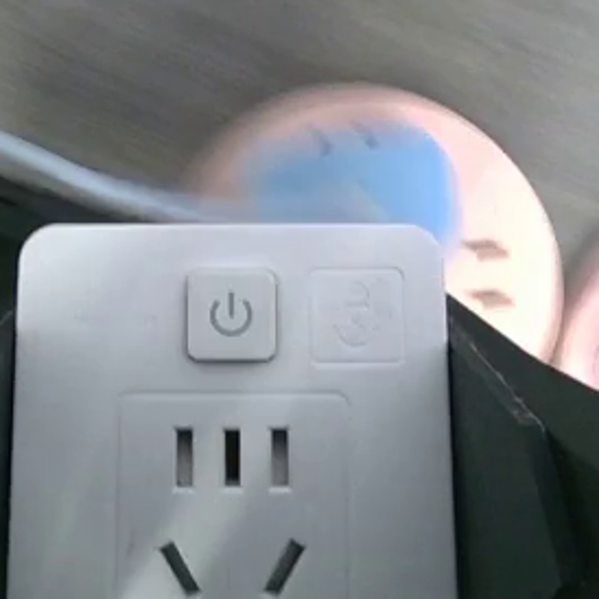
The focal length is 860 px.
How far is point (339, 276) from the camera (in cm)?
11.5
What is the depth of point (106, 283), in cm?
11.7
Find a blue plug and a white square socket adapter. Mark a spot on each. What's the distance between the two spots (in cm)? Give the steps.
Blue plug: at (388, 173), depth ≈ 23.7 cm
White square socket adapter: at (232, 466), depth ≈ 11.2 cm
Offset in the image plane ≈ 5.9 cm
Depth offset = 23.7 − 11.2 = 12.5 cm
Straight-line distance = √(offset in the image plane² + depth offset²) = √(5.9² + 12.5²) = 13.8 cm
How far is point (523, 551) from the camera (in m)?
0.088
